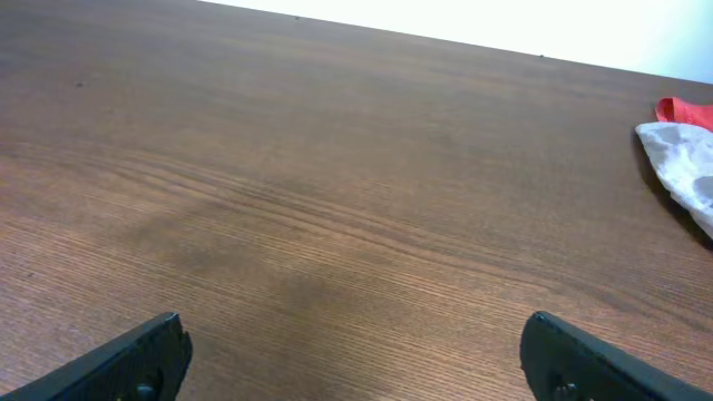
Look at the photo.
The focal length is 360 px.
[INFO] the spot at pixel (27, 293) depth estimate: 0.24 metres
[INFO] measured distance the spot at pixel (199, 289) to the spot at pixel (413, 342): 0.15 metres
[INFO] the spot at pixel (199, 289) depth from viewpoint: 0.25 metres
